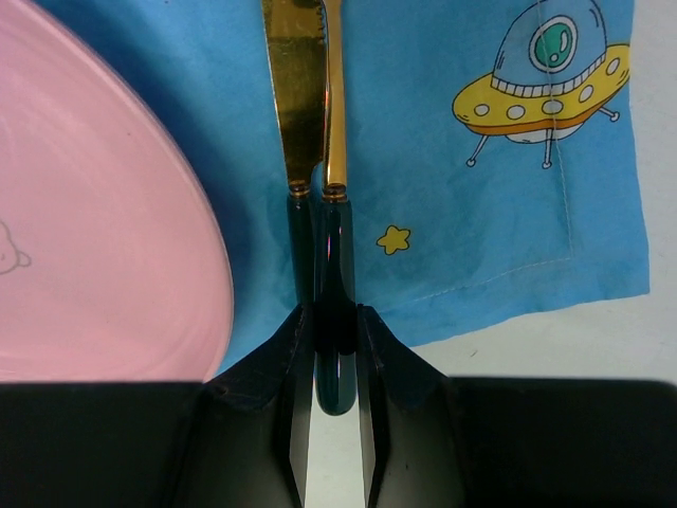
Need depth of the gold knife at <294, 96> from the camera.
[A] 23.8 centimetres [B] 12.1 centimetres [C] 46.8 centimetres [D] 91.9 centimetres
B

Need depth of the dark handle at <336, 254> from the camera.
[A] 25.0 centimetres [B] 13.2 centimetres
B

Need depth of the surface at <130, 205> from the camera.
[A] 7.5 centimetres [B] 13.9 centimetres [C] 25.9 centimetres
B

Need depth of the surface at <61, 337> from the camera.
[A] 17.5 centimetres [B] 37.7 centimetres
A

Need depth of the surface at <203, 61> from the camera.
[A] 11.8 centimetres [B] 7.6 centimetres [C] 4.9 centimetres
A

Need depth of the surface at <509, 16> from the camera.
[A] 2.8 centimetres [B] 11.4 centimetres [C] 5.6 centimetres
B

